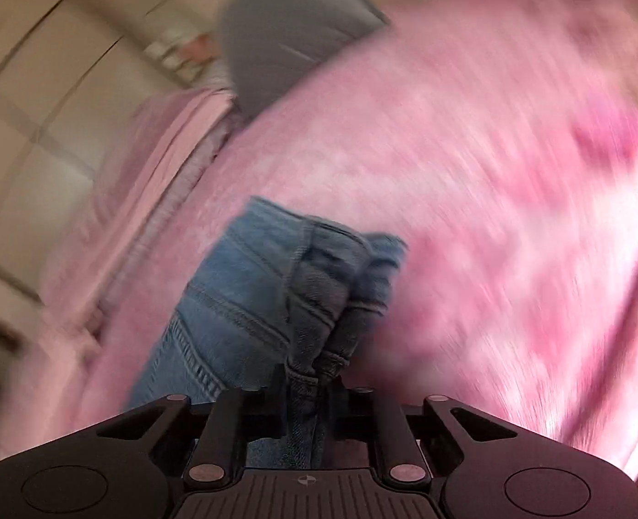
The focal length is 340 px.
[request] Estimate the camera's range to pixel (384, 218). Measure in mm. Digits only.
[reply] 219
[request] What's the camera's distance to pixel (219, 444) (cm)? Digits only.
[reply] 6.3
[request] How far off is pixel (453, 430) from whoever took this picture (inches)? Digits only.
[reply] 2.7
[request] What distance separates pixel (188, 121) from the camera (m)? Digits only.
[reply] 0.740
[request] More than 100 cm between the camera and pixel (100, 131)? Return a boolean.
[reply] true
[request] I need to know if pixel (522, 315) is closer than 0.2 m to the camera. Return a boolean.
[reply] true
